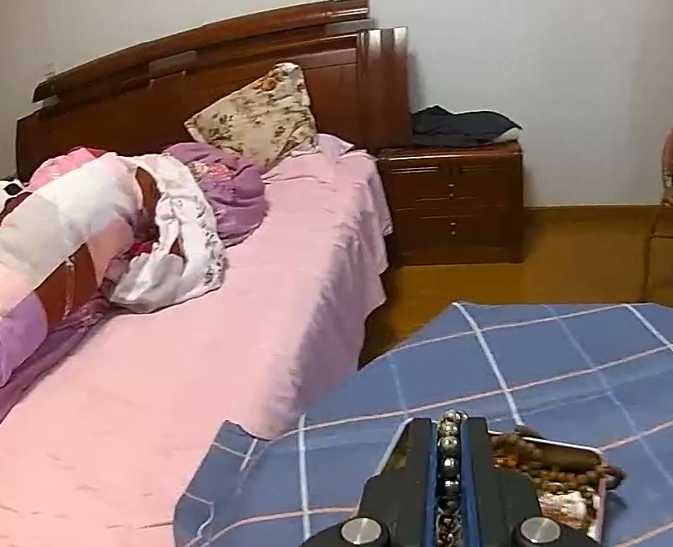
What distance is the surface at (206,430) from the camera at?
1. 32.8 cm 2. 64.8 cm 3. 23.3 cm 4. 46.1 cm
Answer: 2
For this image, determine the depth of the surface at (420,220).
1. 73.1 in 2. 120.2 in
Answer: 1
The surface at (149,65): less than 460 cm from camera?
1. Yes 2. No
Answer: 1
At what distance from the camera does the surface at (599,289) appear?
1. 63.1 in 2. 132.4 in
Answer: 1
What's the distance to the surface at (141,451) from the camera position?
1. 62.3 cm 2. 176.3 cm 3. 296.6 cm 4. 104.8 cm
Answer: 1
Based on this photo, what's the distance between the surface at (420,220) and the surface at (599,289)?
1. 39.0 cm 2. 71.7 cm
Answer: 2
